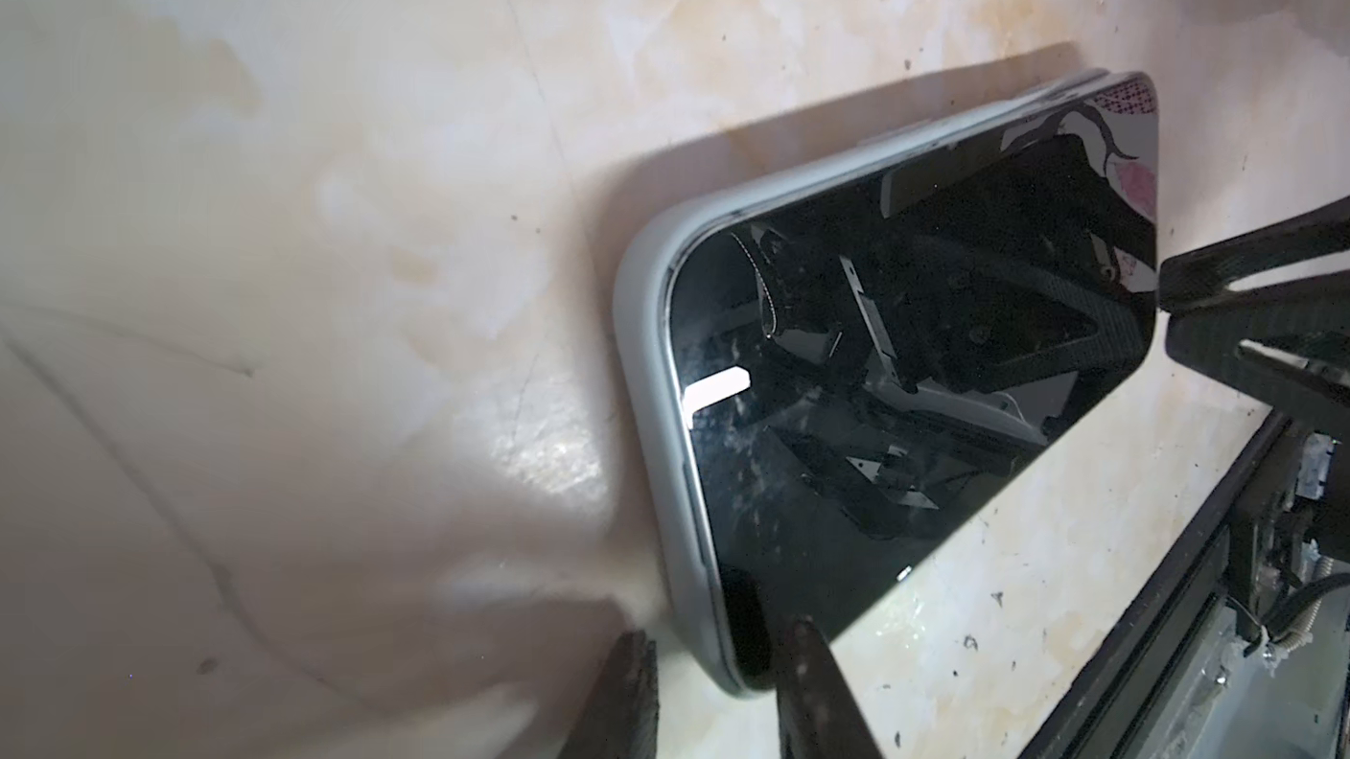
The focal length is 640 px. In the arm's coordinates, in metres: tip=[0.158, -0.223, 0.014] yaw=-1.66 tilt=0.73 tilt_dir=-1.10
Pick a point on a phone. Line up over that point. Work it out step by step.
Phone: pixel (888, 311)
Going straight down, the gripper lands at: (706, 675)
Error right in the image ~ 0.033 m
Error up in the image ~ 0.048 m
Image right, in the arm's axes = (cos(yaw), sin(yaw)) = (cos(-1.66), sin(-1.66)) = (-0.089, -0.996)
Image up, in the arm's axes = (-sin(yaw), cos(yaw)) = (0.996, -0.089)
Move = error right * image right + error up * image up = 0.033 * (-0.089, -0.996) + 0.048 * (0.996, -0.089) = (0.045, -0.037) m
Target = tip + move = (0.158, -0.223) + (0.045, -0.037) = (0.203, -0.260) m
Distance to move = sqrt(0.045**2 + (-0.037)**2) = 0.058 m
Lined up before the move (within 0.02 m)? 0.058 >= 0.02, so no
